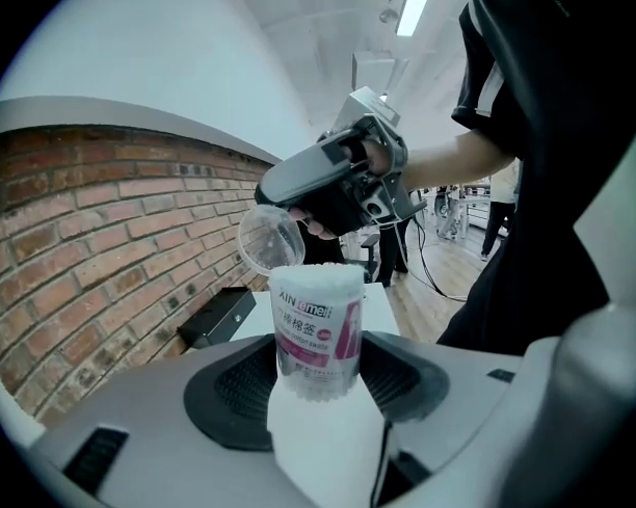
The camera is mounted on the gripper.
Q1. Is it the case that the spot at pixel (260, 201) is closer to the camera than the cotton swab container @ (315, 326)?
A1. no

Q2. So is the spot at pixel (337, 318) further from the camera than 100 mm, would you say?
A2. no

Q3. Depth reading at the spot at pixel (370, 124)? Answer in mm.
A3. ~122 mm

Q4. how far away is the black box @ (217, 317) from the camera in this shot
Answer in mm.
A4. ~399 mm

